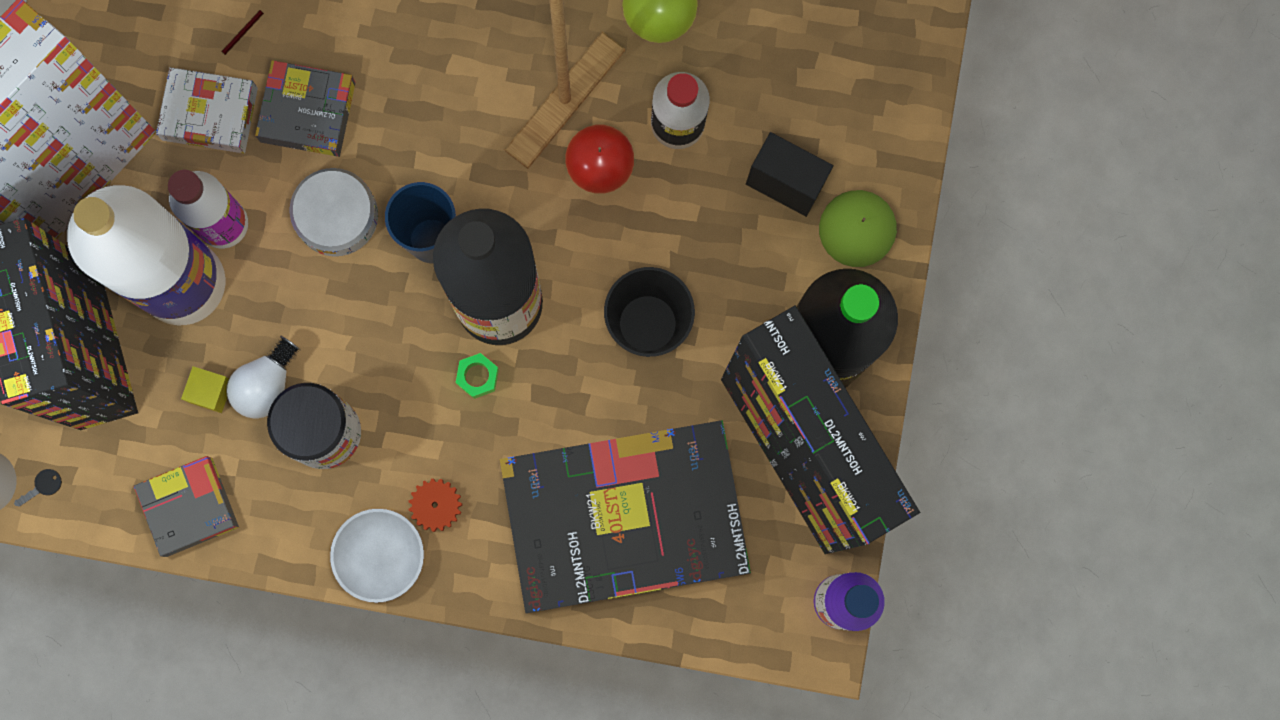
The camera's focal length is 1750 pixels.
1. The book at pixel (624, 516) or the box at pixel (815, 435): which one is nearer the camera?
the box
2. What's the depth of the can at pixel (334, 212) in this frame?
around 1.74 metres
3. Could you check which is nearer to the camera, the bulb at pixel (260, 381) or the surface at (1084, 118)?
the bulb at pixel (260, 381)
